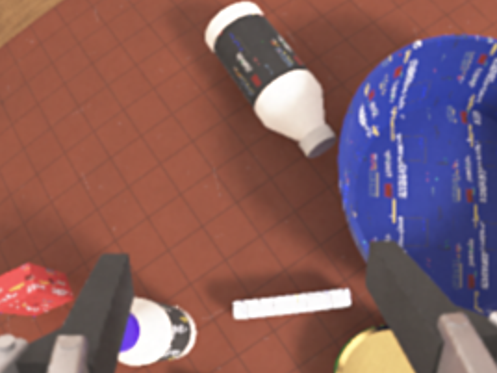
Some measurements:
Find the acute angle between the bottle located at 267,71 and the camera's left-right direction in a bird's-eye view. 60 deg
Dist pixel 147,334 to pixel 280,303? 12.2 centimeters
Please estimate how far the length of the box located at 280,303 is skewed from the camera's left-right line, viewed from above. 6 deg
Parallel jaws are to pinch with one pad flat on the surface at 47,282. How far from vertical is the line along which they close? 90 deg
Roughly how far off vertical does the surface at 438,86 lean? 13 deg
